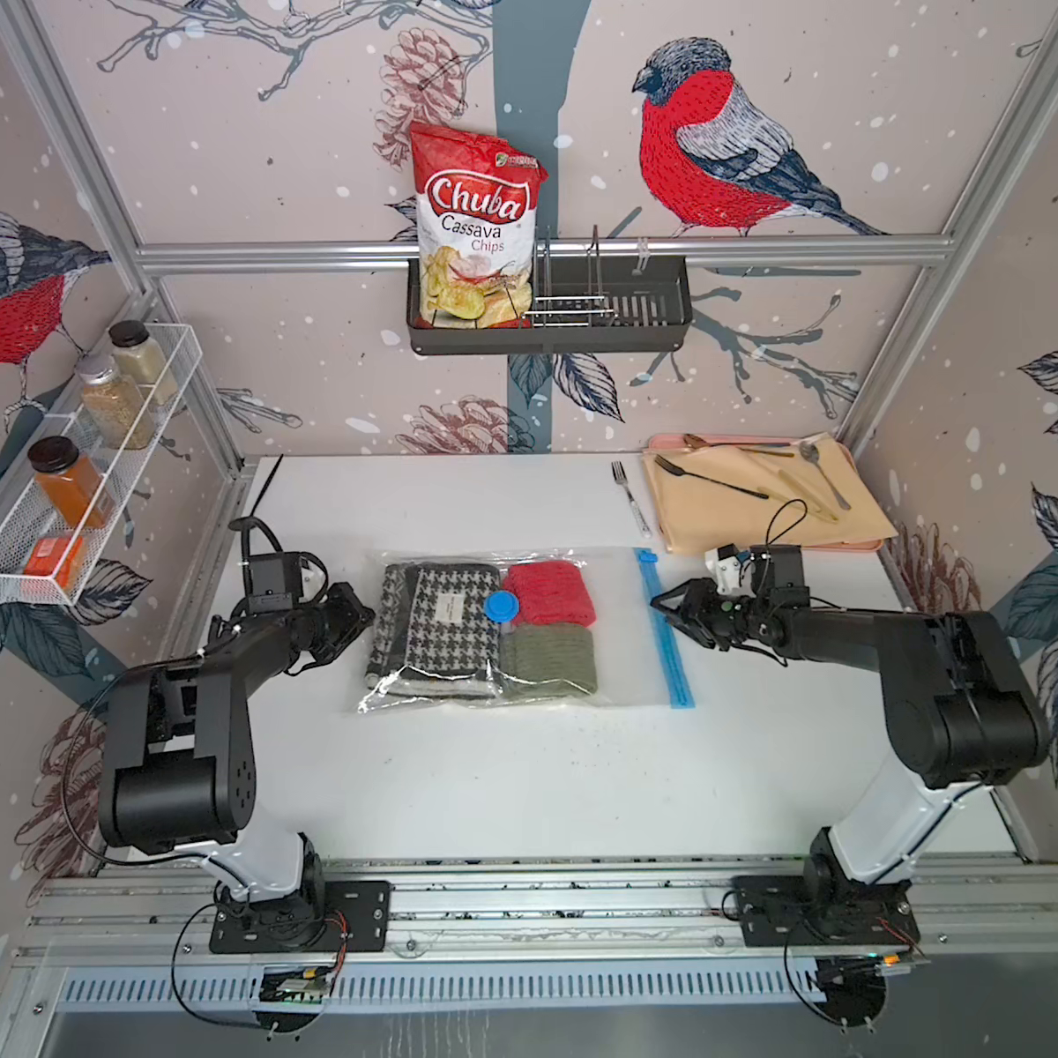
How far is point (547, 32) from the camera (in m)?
0.781
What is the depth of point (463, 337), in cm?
91.1
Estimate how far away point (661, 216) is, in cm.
95.5
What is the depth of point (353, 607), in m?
0.853
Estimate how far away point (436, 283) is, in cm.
86.8
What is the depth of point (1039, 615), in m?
0.827
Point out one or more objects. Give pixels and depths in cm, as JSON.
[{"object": "tan spice jar", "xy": [112, 401], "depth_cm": 76.1}, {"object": "pink tray under placemat", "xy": [654, 443], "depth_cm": 126.7}, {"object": "yellow spice jar black lid", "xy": [137, 357], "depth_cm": 81.9}, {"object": "silver spoon on placemat", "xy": [808, 450], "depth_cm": 123.0}, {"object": "red Chuba cassava chips bag", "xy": [475, 193], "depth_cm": 79.7}, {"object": "small orange box", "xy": [50, 557], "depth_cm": 68.2}]
